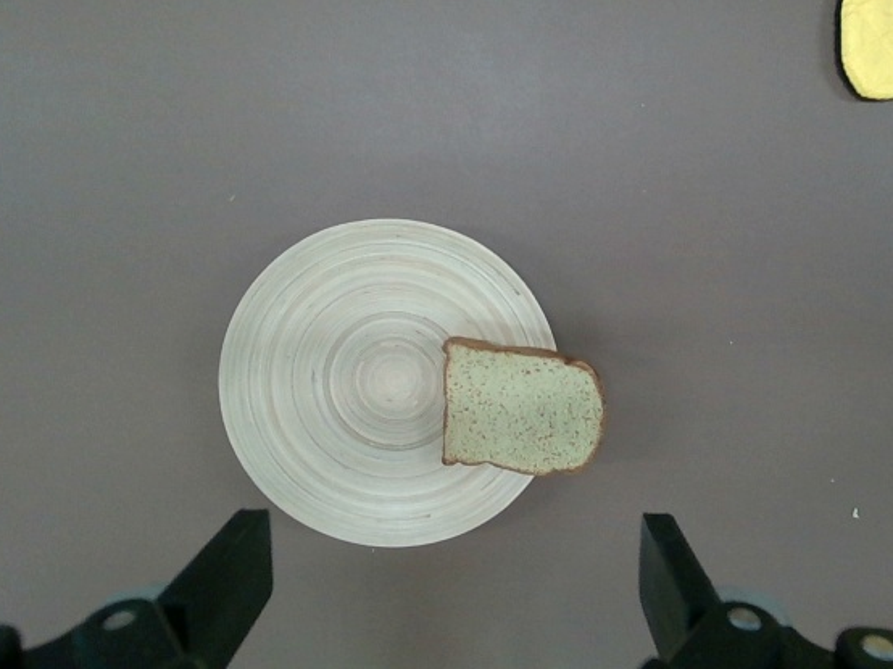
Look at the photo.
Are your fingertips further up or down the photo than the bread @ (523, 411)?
Down
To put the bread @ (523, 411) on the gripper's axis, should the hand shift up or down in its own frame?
Down
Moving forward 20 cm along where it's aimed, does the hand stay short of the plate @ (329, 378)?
Yes
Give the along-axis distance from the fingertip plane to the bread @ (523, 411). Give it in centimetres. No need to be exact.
37 cm
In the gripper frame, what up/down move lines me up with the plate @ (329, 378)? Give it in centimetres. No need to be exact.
Down: 5 cm
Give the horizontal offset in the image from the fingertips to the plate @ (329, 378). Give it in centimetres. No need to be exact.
Left: 14 cm
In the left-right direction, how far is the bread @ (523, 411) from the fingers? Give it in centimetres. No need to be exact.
Right: 3 cm
